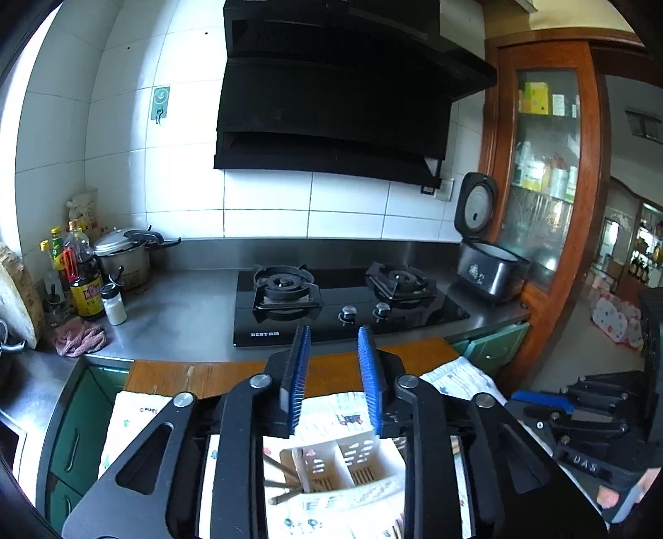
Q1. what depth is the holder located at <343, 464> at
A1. It's 220 mm away.

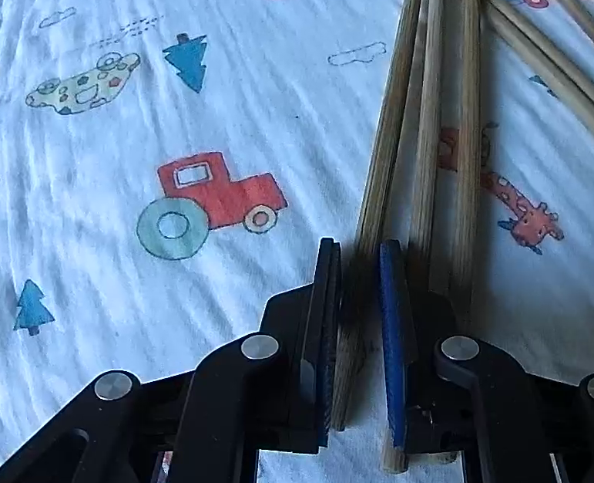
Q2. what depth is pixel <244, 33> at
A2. It's 175 mm away.

